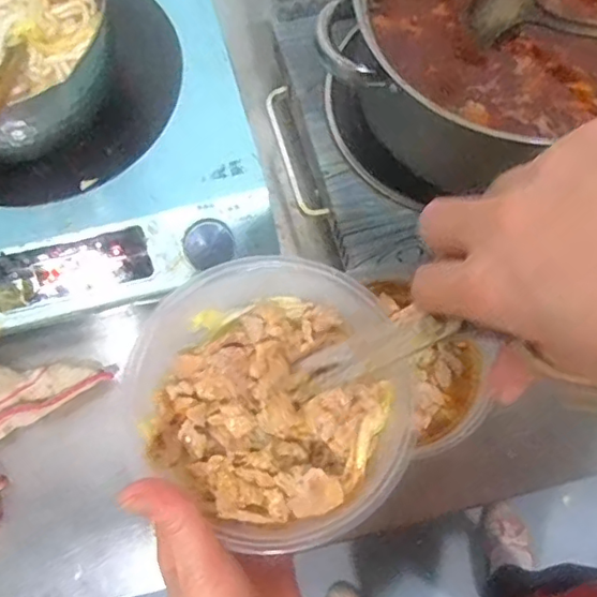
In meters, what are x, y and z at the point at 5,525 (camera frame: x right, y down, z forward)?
(-0.223, 0.173, 0.450)

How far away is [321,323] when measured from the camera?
0.33 m

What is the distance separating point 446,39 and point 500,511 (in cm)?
95.2

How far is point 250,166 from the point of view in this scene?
20.13 inches

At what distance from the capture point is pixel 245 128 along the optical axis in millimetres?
521

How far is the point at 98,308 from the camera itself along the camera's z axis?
1.644 feet

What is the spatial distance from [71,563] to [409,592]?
87.4 cm

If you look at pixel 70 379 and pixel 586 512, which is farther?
pixel 586 512

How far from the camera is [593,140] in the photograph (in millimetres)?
216

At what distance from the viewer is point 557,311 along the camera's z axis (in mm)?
208

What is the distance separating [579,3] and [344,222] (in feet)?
0.77

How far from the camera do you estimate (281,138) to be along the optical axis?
544 millimetres

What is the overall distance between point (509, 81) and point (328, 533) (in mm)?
349

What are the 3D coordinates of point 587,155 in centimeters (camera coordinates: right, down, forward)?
(9.3, -4.5, 21.3)

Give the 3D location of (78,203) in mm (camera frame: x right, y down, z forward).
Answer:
(-173, -74, 492)

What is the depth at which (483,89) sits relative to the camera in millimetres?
469

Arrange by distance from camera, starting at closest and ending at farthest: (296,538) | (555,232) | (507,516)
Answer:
(555,232)
(296,538)
(507,516)

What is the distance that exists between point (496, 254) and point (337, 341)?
129 mm

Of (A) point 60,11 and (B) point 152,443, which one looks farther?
(A) point 60,11

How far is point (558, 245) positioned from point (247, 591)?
7.64 inches

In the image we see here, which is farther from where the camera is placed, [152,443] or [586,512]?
[586,512]

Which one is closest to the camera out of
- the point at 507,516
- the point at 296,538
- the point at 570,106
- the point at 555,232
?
the point at 555,232

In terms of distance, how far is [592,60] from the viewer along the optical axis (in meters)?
0.48
